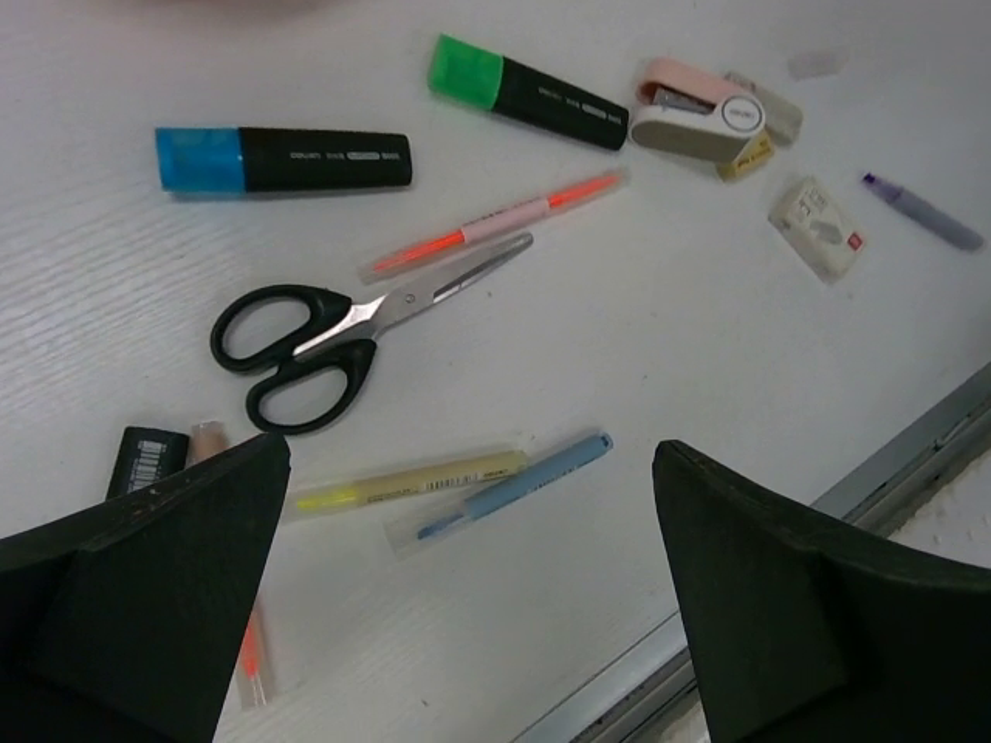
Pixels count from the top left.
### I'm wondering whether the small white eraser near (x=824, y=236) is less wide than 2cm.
no

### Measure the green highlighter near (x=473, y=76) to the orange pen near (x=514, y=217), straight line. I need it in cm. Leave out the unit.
6.8

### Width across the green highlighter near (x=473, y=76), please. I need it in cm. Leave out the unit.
2.4

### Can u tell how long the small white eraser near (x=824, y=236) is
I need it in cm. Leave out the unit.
5.6

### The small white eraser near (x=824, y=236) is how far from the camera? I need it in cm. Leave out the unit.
34.5

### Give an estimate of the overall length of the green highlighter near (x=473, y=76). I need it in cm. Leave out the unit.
10.5

